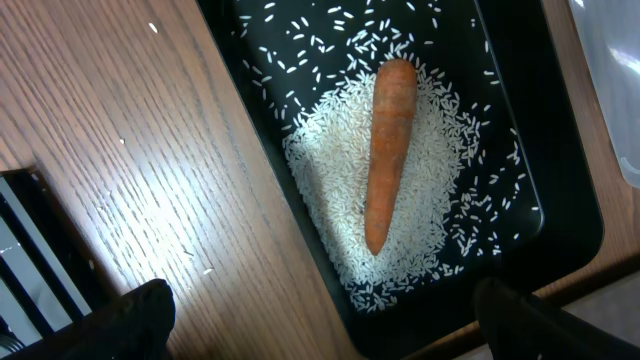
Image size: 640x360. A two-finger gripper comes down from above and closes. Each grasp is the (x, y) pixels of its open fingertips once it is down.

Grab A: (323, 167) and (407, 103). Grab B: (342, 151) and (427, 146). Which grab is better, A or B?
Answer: B

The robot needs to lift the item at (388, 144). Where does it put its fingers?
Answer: [[350, 158], [414, 162]]

